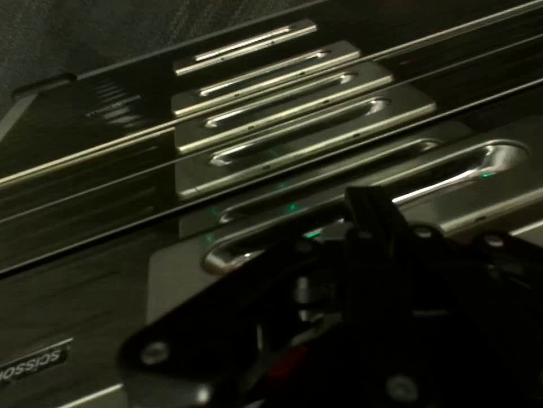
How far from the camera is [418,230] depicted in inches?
5.15

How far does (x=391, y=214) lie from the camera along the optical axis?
0.15m

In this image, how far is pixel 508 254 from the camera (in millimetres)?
112

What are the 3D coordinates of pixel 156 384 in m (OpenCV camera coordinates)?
(-0.021, 0.033, 0.077)

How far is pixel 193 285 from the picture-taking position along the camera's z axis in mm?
181

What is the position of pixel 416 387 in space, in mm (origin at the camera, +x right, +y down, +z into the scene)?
(24, 30, 66)

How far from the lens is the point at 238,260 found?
0.625 feet

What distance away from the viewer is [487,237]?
122mm

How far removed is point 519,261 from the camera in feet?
0.36

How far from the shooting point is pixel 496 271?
11.1 cm

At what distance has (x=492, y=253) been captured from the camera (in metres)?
0.11

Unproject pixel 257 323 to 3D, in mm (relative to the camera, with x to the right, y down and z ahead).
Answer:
(-3, 30, 103)
